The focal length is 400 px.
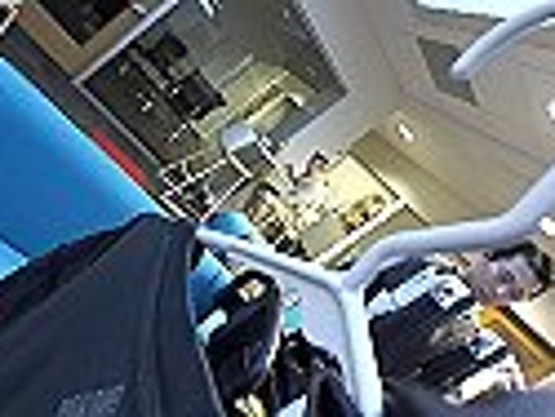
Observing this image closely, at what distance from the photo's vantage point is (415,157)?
497.7 centimetres

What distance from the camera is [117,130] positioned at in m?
3.62

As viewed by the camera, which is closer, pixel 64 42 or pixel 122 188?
pixel 122 188

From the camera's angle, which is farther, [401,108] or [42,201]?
[401,108]

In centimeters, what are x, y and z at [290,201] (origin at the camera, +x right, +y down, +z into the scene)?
(12.1, -6.0, 367.0)

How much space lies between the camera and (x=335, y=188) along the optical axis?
4.68 meters

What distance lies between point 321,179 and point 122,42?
2174mm

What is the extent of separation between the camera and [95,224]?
1.02m

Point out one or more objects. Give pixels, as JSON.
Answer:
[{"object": "garment", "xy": [64, 334]}, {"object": "person", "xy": [495, 277]}, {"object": "hanger", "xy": [424, 232]}]

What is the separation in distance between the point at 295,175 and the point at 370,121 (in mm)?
1066

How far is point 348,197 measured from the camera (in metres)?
4.75

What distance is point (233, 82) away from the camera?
412.4 centimetres

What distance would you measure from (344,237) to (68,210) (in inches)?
161.79

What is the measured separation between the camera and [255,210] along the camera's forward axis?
3.62m

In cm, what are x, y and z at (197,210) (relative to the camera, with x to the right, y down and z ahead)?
(-78.1, 2.3, 387.5)

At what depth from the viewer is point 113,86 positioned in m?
3.85

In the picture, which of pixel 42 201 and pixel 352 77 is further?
pixel 352 77

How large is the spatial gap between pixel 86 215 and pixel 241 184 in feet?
9.05
